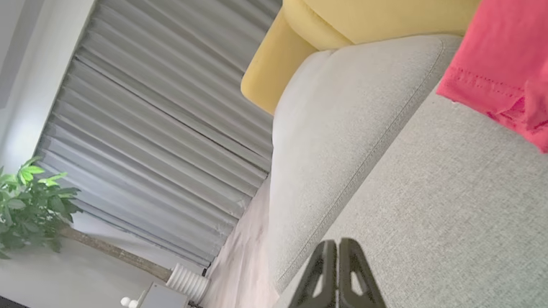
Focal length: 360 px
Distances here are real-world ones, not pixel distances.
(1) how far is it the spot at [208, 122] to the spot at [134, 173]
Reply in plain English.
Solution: They're about 3.0 ft apart.
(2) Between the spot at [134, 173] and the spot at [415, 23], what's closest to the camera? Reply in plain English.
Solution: The spot at [415, 23] is nearer.
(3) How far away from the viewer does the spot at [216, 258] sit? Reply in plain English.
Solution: Looks like 13.0 ft.
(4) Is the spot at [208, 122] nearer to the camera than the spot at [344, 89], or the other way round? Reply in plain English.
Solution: The spot at [344, 89].
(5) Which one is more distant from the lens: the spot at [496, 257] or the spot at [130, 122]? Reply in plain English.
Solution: It's the spot at [130, 122].
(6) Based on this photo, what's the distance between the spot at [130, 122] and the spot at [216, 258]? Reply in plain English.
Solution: Looks like 5.3 ft.
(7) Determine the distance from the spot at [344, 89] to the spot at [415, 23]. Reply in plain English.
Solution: Close to 0.6 ft.
